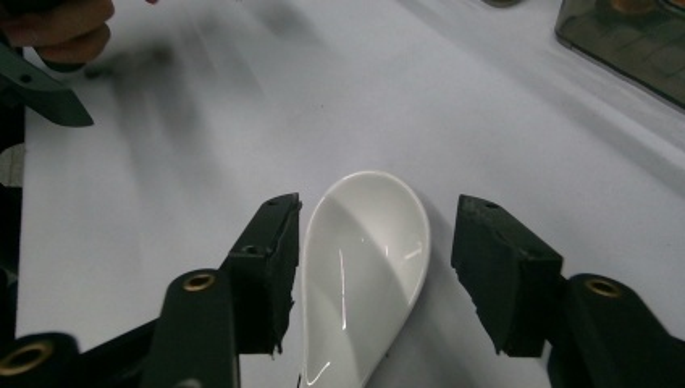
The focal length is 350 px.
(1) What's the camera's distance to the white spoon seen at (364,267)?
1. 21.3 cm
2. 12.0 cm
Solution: 2
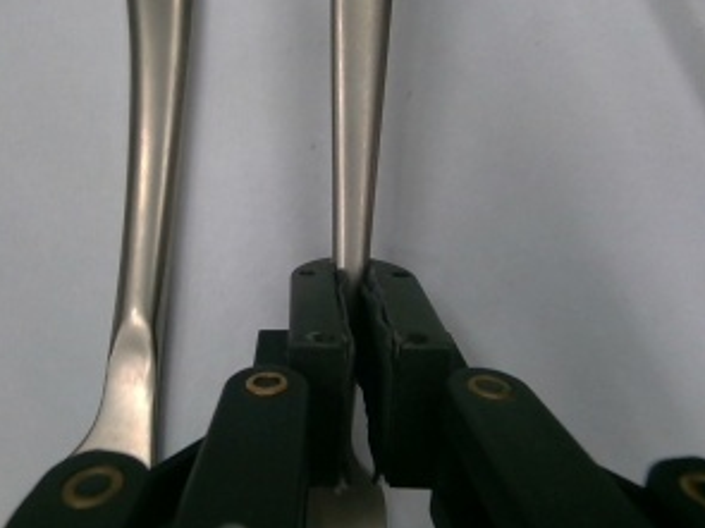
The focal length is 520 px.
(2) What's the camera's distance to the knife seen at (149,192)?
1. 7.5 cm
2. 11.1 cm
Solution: 2
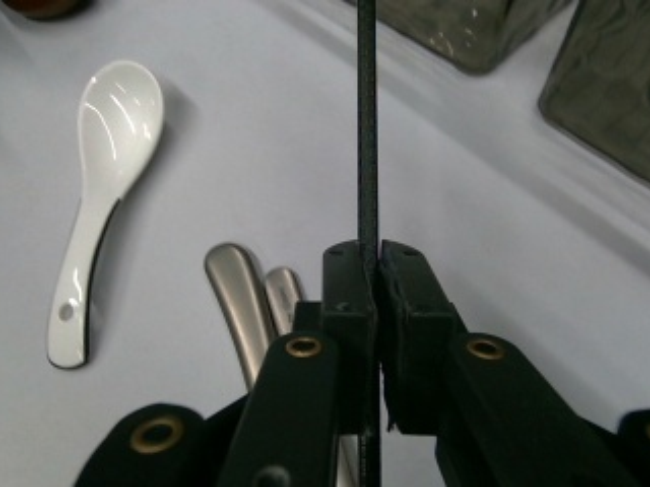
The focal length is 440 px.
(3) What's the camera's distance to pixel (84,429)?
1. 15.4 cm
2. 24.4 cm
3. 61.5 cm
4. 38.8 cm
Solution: 1
